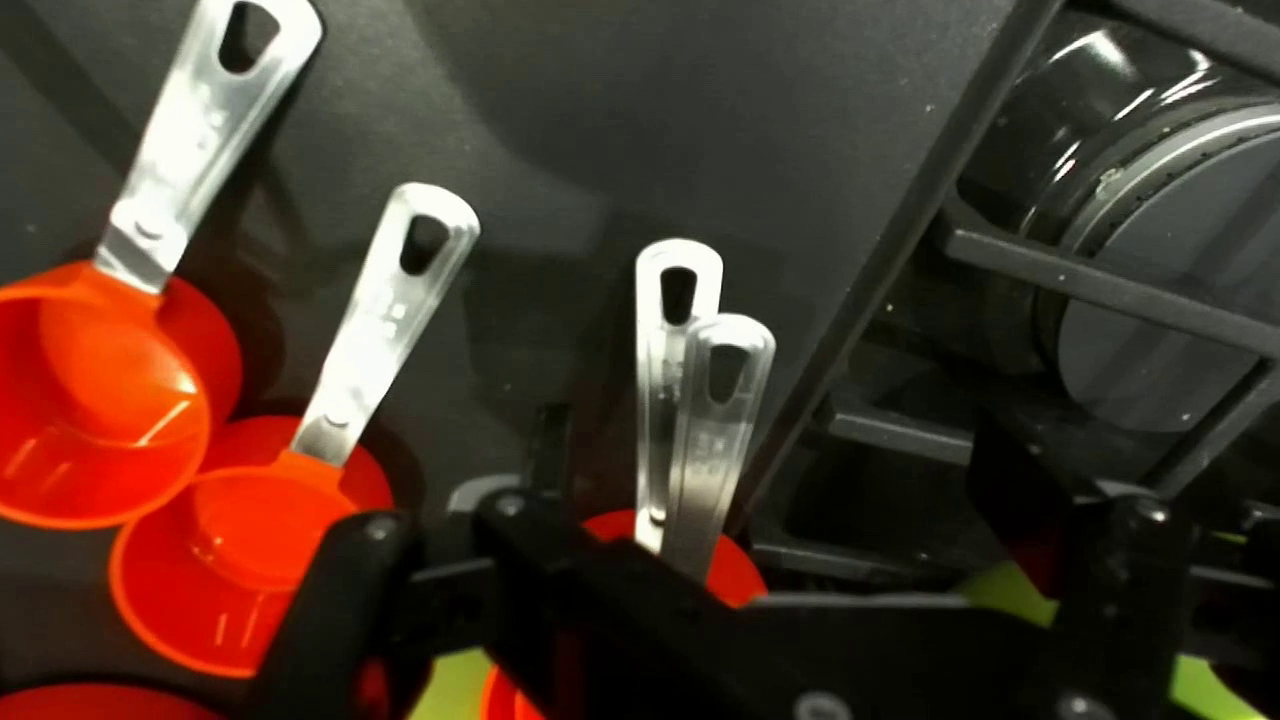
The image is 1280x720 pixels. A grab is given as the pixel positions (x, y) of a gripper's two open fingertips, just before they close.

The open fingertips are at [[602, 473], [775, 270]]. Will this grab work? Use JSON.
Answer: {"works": true}

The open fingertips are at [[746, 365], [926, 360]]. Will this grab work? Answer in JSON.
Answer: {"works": false, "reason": "finger_hits_object"}

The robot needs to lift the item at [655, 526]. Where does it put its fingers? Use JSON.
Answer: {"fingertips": [[590, 380], [786, 382]]}

